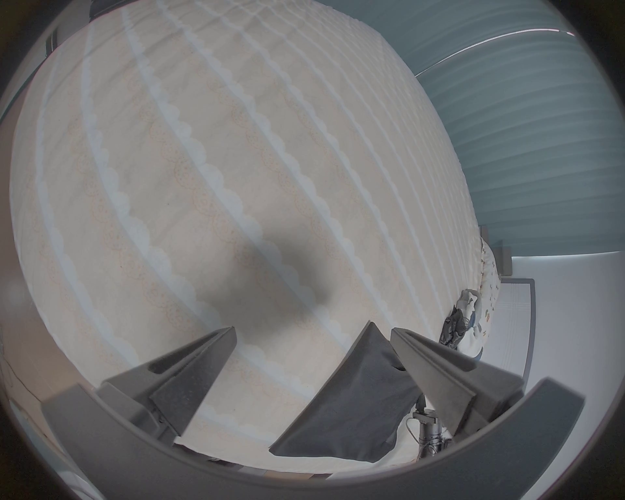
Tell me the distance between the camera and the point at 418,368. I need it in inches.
2.4 in
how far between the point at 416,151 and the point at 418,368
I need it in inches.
18.4 in
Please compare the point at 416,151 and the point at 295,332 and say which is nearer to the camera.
the point at 295,332
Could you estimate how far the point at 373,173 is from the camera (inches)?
9.3 in
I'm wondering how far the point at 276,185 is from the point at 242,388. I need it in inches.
7.9 in
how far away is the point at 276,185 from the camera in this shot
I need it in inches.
6.2 in
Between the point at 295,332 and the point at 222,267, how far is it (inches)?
3.8 in
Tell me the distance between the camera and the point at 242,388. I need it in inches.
5.0 in
